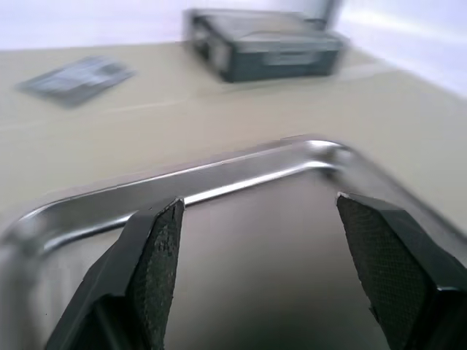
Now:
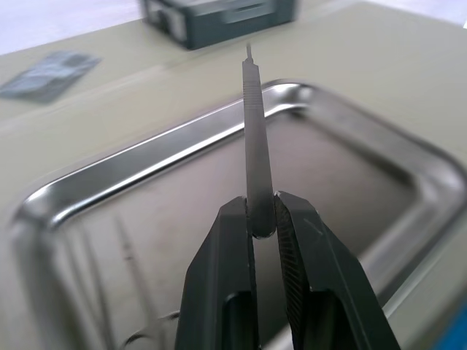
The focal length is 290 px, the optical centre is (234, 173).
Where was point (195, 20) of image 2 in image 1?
[239, 55]
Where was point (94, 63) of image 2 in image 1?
[129, 75]
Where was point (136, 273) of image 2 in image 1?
hidden
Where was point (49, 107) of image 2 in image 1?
[73, 112]
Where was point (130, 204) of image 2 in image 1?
hidden
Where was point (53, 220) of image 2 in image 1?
[45, 247]
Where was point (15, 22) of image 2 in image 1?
[61, 23]
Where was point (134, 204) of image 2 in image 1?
hidden
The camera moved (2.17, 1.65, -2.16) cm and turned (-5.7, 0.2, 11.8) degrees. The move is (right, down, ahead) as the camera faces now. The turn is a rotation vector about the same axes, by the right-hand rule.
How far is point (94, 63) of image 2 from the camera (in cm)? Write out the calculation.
Match in image 1: (129, 75)
Lens distortion: small
Corrected for the turn = (129, 75) rotated by (5.7, -0.2, -11.8) degrees = (103, 67)
Shift in x = 103 − 94 = 9 px, too small to triangulate
Estimated depth ≈ 42.1 cm
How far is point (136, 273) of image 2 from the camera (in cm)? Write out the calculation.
Match in image 1: hidden, so can't triangulate
Estimated depth ≈ 18.6 cm
